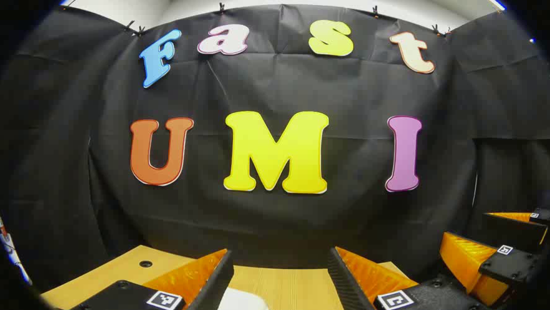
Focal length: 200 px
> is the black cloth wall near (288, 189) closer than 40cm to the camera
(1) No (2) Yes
1
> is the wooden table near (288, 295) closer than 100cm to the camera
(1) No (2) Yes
2
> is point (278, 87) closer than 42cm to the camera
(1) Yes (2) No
2
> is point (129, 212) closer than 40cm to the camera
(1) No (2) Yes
1
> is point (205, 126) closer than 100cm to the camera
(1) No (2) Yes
2
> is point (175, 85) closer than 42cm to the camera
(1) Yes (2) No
2
